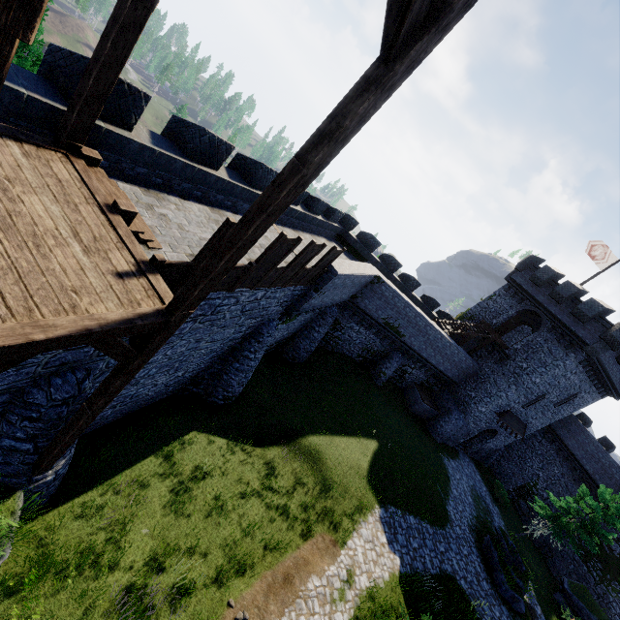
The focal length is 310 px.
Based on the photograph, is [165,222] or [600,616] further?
[600,616]

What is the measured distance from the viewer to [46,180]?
16.1ft

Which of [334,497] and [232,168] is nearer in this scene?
[232,168]

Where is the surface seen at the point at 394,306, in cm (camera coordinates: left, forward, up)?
(-614, 2247, 25)

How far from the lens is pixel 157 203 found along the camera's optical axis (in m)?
8.14

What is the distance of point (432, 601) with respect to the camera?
13570 millimetres

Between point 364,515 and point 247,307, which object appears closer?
point 247,307

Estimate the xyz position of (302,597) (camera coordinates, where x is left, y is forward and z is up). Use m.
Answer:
(0.24, 10.32, -9.56)

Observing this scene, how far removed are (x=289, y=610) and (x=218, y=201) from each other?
13.5 m

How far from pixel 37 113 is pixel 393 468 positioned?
21.9 m

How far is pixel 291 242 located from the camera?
27.2 ft

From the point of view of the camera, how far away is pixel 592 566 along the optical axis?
91.4 feet

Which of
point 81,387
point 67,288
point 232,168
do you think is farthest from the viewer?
point 232,168

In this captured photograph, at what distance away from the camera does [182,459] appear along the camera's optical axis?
1222cm

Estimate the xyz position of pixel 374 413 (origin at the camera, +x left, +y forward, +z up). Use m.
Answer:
(-4.77, 22.97, -7.64)

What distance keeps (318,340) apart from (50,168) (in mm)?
18317

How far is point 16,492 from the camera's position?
23.4ft

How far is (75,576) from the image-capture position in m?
7.51

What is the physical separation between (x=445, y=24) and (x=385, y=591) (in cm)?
1740

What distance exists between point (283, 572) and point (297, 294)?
10.3 m

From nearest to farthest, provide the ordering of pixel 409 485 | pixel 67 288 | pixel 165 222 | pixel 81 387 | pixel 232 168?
pixel 67 288
pixel 81 387
pixel 165 222
pixel 232 168
pixel 409 485

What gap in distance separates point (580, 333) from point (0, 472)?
33456 millimetres

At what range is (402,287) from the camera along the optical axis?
26.6 meters
